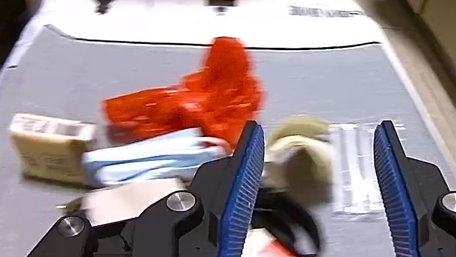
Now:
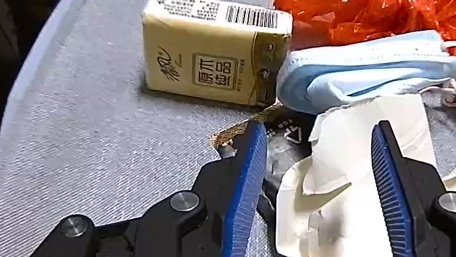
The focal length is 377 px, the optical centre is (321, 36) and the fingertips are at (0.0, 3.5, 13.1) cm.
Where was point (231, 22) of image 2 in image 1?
[56, 134]
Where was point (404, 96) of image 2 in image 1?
[154, 181]
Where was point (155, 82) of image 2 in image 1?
[28, 171]
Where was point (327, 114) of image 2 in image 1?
[97, 194]
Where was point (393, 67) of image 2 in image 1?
[155, 160]
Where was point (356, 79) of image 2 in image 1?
[125, 169]
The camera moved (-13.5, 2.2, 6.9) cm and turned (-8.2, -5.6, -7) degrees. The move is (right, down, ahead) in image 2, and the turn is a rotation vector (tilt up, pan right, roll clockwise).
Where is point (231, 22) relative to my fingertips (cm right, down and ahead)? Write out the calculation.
In image 1: (56, 134)
Lens distortion: too large to triangulate
Depth by eye ~ 17.3 cm
Right of the camera = (x - centre x) * depth / focal length = (231 - 321) * 17.3 / 377 = -4.1 cm
Down from the camera = (y - centre y) * depth / focal length = (22 - 36) * 17.3 / 377 = -0.6 cm
Offset = (right, down, depth) - fingertips = (-4.1, -0.6, 17.3) - (0.0, 3.5, 13.1) = (-4.1, -4.1, 4.2) cm
Between the fingers? no
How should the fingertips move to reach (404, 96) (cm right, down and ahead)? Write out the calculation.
In image 1: (154, 181)
Lens distortion: too large to triangulate
Depth by eye ~ 16.9 cm
Right of the camera = (x - centre x) * depth / focal length = (404 - 321) * 16.9 / 377 = 3.7 cm
Down from the camera = (y - centre y) * depth / focal length = (96 - 36) * 16.9 / 377 = 2.7 cm
Offset = (right, down, depth) - fingertips = (3.7, 2.7, 16.9) - (0.0, 3.5, 13.1) = (3.7, -0.8, 3.8) cm
Between the fingers? no
